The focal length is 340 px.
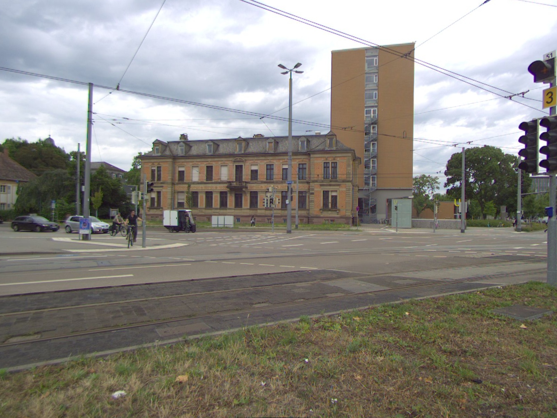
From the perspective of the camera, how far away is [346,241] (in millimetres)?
19535

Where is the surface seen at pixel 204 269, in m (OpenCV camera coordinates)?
(-1.98, 1.55, 9.12)

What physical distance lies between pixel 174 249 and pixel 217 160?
4330 centimetres

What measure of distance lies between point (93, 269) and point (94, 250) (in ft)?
17.9

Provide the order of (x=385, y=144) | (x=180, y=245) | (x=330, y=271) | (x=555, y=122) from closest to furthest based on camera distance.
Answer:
(x=555, y=122) < (x=330, y=271) < (x=180, y=245) < (x=385, y=144)

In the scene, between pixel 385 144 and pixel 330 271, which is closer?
pixel 330 271

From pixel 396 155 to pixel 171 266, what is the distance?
7278 cm

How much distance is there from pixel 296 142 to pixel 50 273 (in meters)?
46.8

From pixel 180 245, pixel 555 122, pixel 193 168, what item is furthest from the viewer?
pixel 193 168

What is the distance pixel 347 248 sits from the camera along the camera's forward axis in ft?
52.4

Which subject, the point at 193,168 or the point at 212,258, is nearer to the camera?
the point at 212,258

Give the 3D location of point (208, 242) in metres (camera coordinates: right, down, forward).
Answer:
(-3.84, 1.76, 18.86)

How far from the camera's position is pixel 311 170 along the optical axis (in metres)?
51.7

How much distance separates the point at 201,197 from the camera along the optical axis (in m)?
57.0

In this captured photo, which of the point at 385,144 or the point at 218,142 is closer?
the point at 218,142

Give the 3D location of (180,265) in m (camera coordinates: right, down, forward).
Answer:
(-2.85, 1.57, 9.95)

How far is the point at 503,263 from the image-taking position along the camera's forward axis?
11385mm

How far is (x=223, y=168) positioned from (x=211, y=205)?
243 inches

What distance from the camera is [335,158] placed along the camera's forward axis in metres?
50.9

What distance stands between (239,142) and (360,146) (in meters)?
31.7

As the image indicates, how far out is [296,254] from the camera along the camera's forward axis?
515 inches

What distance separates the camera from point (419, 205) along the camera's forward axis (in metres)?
77.9

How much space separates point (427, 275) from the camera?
8775 millimetres
